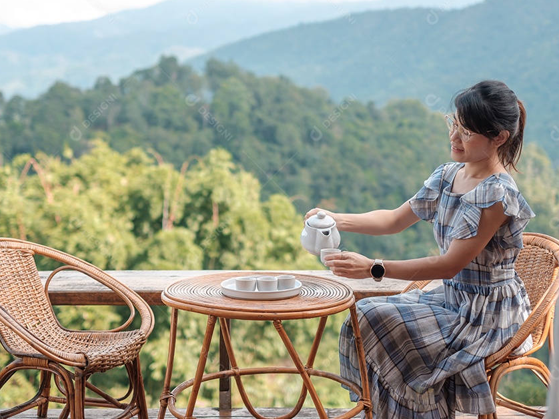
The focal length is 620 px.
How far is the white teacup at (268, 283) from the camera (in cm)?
196.9
